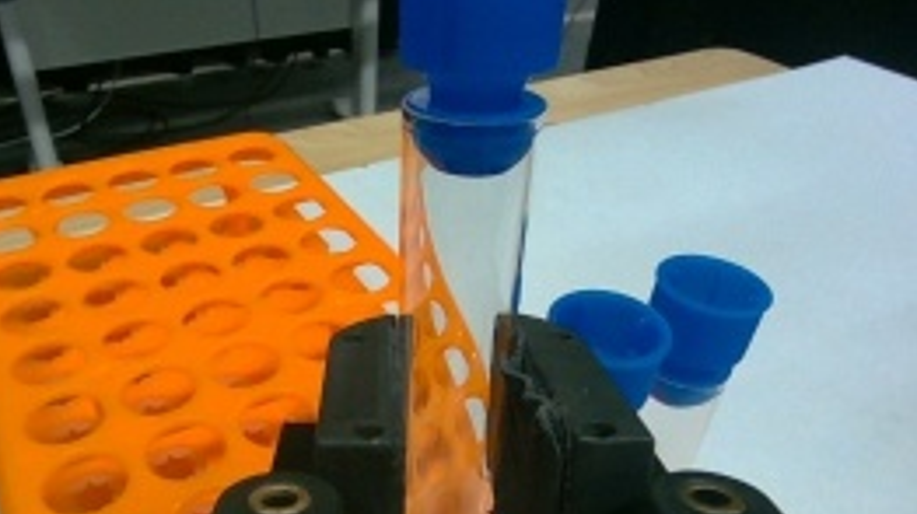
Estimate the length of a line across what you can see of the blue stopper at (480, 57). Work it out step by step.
Physical size ≈ 1.2 cm
Opposite edges: (404, 57), (558, 57)
Size in pixels = 558 - 404 = 154 px
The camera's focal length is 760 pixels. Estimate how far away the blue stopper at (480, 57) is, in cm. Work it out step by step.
Distance = focal length * physical size / size in pixels = 760 * 1.2 / 154 = 5.9 cm
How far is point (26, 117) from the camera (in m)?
1.50
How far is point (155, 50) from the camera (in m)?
1.59
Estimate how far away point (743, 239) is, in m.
0.35
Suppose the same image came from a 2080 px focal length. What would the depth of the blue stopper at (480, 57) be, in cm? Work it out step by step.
Distance = focal length * physical size / size in pixels = 2080 * 1.2 / 154 = 16.2 cm
